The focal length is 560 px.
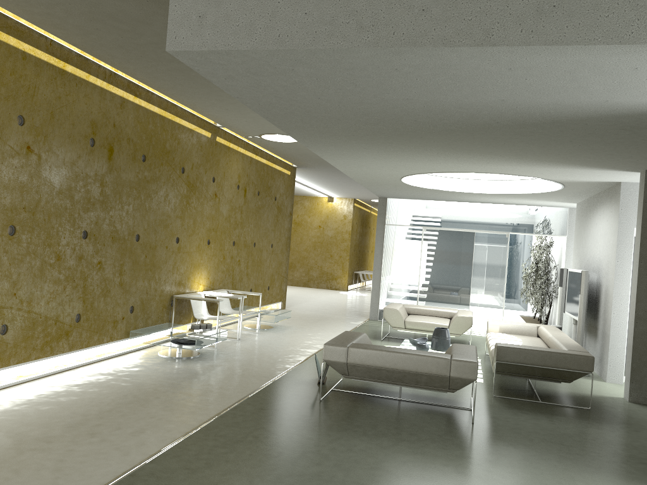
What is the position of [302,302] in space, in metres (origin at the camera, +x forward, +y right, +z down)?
(14.90, -0.56, 1.59)

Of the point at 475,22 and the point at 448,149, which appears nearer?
the point at 475,22

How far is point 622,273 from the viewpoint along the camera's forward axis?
7.49 metres

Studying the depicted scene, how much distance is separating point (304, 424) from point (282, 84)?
2.80 metres

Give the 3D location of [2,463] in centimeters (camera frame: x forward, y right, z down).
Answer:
(354, -203, 140)

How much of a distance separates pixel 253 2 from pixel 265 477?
9.89ft

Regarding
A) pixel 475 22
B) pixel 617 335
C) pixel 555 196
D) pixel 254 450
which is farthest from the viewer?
pixel 555 196

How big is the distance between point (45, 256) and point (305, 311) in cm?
794

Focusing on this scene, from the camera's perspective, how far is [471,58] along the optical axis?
331 cm

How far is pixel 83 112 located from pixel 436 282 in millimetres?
8127

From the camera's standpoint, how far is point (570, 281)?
30.6 feet

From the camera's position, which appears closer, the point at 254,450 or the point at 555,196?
the point at 254,450

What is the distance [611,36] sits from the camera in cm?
295

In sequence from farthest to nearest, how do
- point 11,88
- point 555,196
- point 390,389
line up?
point 555,196 → point 390,389 → point 11,88

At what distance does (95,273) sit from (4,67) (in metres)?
2.34

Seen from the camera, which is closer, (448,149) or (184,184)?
(448,149)

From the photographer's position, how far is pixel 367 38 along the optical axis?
327 cm

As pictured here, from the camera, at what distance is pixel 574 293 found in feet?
29.3

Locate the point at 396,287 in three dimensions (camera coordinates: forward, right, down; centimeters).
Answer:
(1220, 159, 98)

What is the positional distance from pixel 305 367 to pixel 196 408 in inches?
86.5

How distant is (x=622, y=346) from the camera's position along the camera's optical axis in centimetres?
747

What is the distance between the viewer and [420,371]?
5271mm

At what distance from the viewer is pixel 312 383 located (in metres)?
6.23
